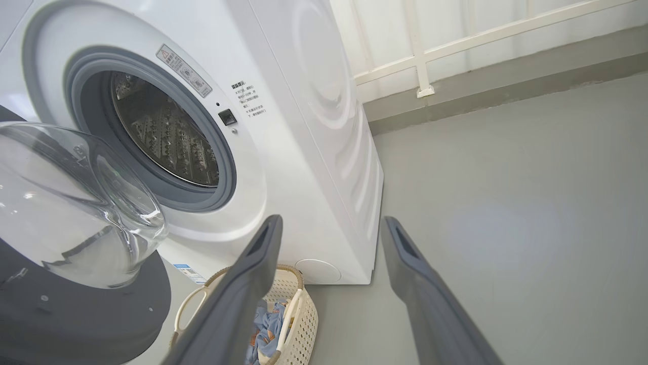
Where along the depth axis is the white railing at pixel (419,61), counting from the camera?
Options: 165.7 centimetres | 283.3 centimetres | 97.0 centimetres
97.0 centimetres
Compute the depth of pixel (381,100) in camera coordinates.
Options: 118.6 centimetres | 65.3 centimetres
118.6 centimetres
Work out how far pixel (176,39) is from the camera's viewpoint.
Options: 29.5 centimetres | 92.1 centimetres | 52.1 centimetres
29.5 centimetres
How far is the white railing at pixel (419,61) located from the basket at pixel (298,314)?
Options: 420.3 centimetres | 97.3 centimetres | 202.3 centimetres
97.3 centimetres
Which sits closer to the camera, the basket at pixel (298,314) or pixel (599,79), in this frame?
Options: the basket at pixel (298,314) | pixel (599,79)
the basket at pixel (298,314)
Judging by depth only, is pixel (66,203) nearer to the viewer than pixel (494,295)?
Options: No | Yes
Yes
